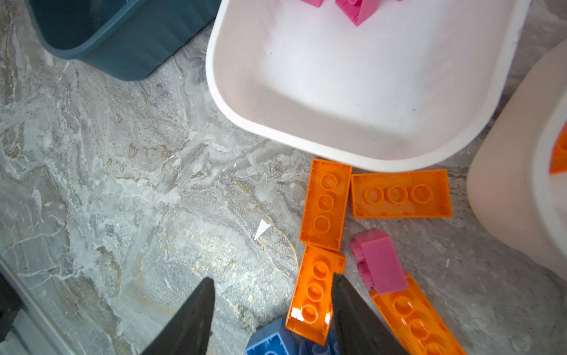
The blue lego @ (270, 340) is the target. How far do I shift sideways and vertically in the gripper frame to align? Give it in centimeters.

right: 0.2 cm / down: 8.8 cm

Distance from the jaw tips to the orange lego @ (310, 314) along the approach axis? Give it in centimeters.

3.0 cm

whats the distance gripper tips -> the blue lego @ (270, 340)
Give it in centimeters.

9.0 cm

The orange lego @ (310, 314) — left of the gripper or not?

no

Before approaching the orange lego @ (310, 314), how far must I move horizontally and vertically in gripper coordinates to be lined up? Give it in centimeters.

right: 3.3 cm / down: 7.4 cm

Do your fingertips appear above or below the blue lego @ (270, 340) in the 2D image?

above

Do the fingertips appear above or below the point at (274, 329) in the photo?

above

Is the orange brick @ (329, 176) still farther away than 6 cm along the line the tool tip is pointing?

yes

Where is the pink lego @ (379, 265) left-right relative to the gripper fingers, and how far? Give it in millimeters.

right: 73 mm

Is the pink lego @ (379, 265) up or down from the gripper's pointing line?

down

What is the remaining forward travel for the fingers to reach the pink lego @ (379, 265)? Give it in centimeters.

2.8 cm

